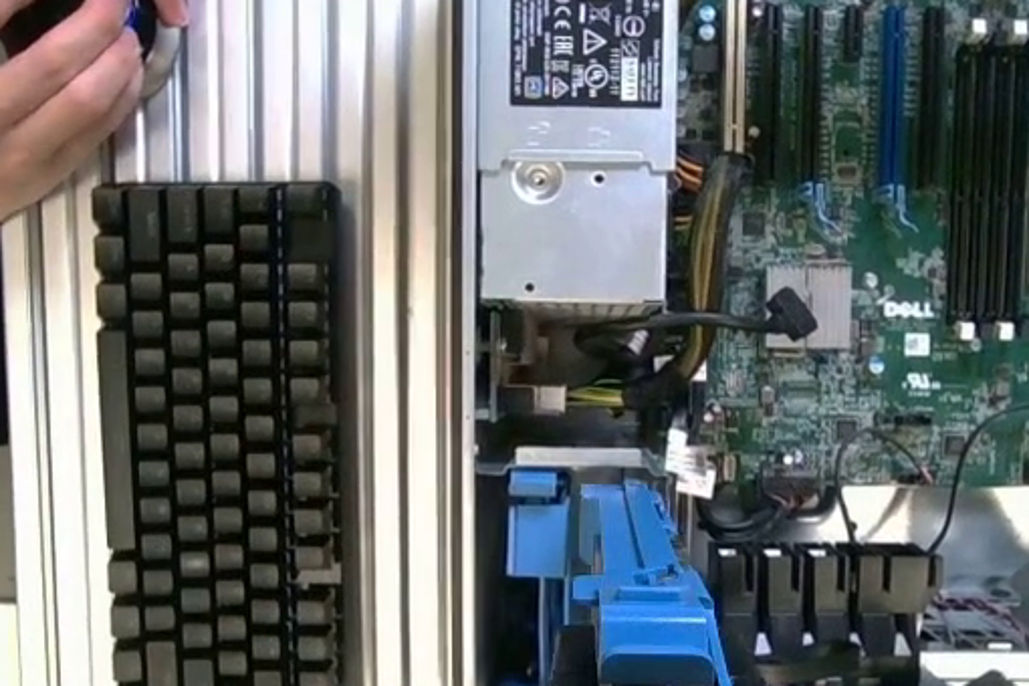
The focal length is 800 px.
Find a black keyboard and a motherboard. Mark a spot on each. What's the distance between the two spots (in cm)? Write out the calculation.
Black keyboard: pixel (218, 414), depth ≈ 40.3 cm
Motherboard: pixel (989, 192), depth ≈ 41.1 cm
Difference across the image ≈ 41.4 cm
Depth difference = 41.1 − 40.3 = 0.8 cm
Straight-line distance = √(difference across the image² + depth difference²) = √(41.4² + 0.8²) = 41.4 cm
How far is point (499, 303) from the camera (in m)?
0.282
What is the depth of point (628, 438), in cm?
37.1
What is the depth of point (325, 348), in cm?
40.6
